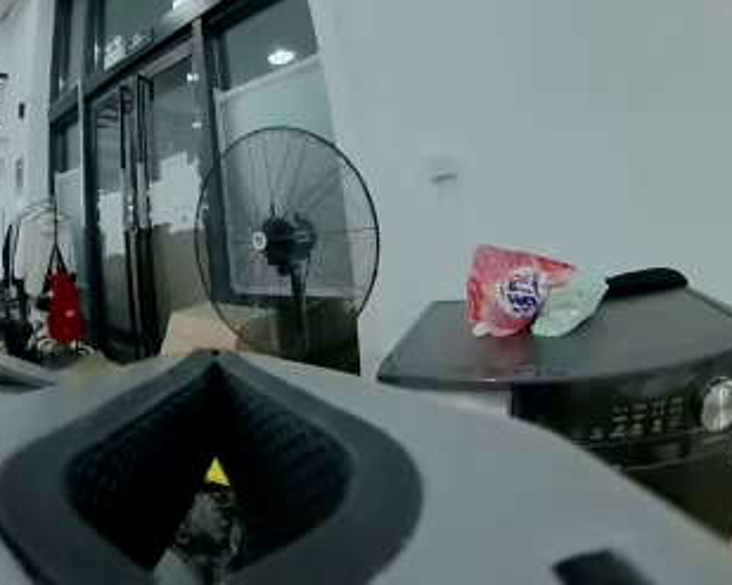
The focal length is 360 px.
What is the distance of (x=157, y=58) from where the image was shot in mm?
1873

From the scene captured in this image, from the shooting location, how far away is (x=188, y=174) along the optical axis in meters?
2.043

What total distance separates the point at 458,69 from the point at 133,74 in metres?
2.421

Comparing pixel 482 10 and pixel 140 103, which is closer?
pixel 482 10

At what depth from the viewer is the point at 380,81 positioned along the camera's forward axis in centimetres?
124.0

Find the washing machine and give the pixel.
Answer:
(626, 380)

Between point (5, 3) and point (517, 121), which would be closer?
point (517, 121)

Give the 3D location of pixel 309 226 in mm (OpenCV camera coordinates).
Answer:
(-196, -234, 1286)

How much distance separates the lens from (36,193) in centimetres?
247.1

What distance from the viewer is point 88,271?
8.066 feet

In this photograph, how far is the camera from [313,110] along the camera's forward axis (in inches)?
66.62

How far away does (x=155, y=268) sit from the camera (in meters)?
2.314

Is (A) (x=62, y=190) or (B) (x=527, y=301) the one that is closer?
(B) (x=527, y=301)

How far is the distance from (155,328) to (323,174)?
1962mm

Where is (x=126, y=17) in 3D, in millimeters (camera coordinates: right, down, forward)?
(-1957, -2401, 2007)

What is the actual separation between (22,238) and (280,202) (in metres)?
2.548

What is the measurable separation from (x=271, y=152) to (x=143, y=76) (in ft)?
6.113

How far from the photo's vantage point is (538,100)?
3.610 feet
